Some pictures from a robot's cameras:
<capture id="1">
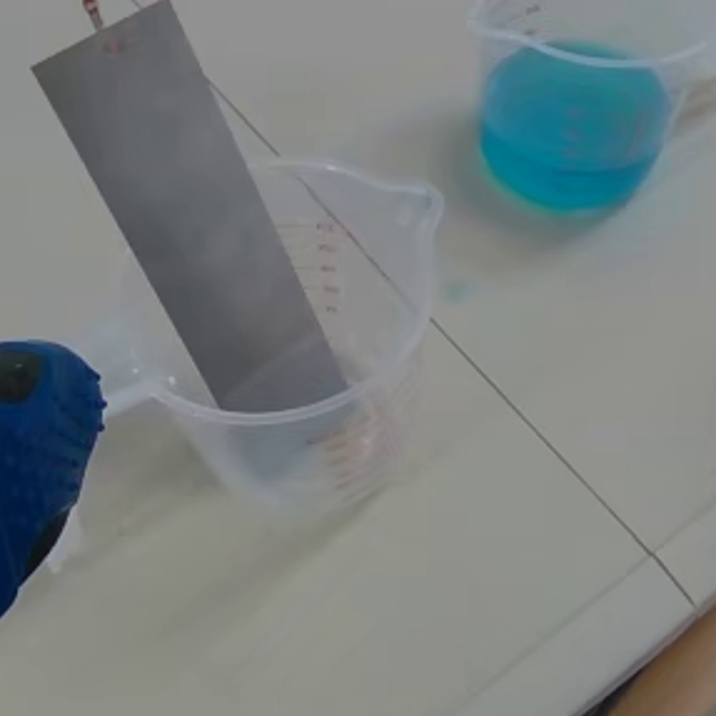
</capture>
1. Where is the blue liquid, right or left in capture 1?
right
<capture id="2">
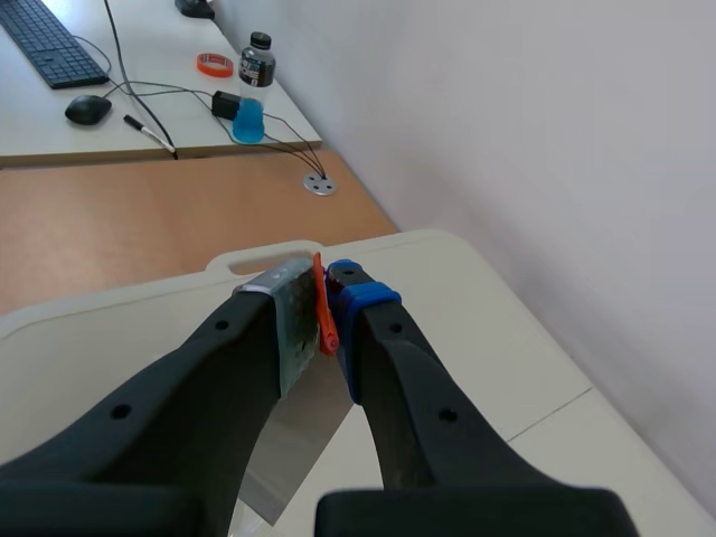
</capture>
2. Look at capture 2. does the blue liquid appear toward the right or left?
left
